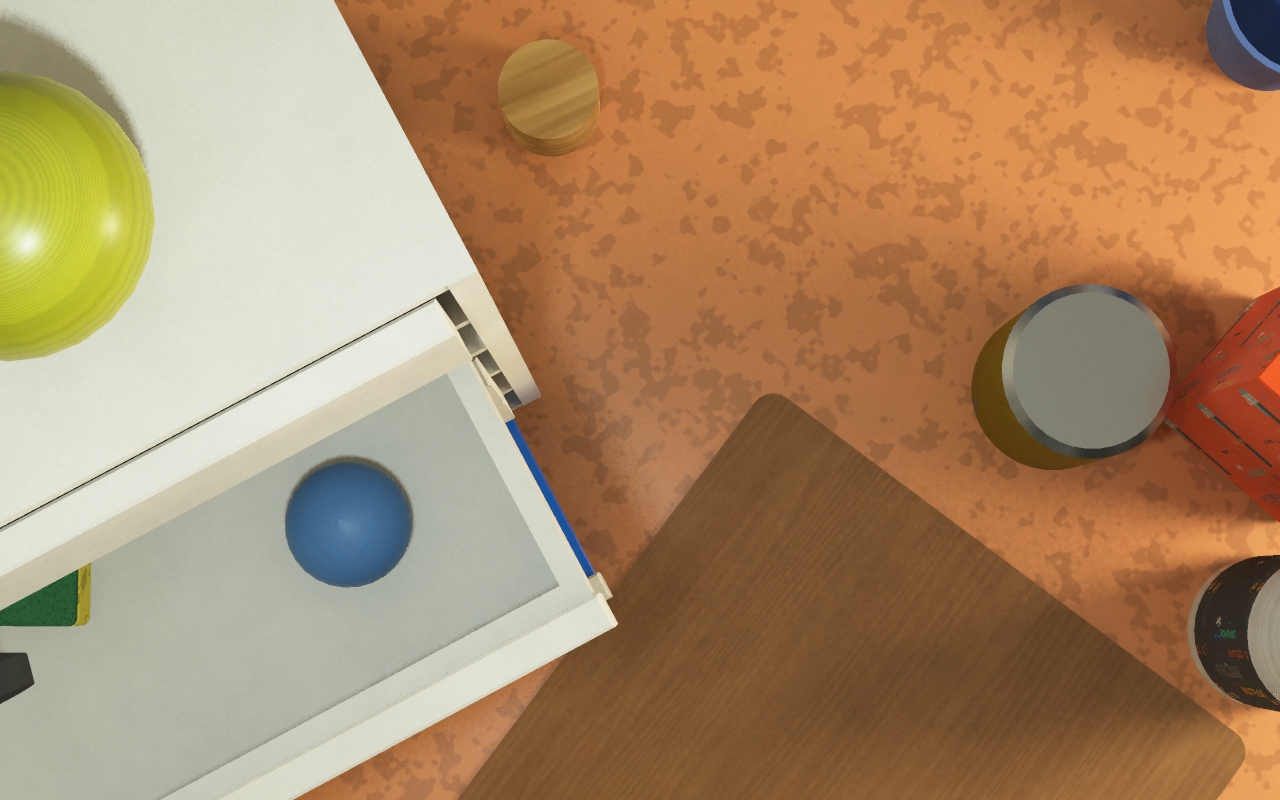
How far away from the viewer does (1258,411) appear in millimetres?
1040

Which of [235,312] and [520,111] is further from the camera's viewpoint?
[520,111]

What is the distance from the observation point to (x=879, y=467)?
1.192 metres

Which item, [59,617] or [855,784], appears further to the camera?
[855,784]

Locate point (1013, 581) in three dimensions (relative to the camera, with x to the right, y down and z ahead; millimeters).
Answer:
(171, 83, 1189)

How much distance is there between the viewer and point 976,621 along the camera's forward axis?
1187 millimetres

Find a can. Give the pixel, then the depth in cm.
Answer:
(1075, 378), 108.7 cm

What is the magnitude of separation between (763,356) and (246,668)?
374 mm

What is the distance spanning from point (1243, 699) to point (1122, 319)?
0.188 metres

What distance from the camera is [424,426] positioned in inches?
35.63

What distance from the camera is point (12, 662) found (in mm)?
762

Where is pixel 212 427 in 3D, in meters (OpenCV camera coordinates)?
(-0.121, 0.008, 0.735)

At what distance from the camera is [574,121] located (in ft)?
3.802

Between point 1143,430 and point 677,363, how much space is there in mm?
226

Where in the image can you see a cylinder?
(549, 97)

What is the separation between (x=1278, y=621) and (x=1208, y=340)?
0.195 metres

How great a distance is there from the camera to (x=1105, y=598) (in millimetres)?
1189

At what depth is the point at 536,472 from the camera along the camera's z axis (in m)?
1.117

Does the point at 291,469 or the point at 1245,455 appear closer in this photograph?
the point at 291,469
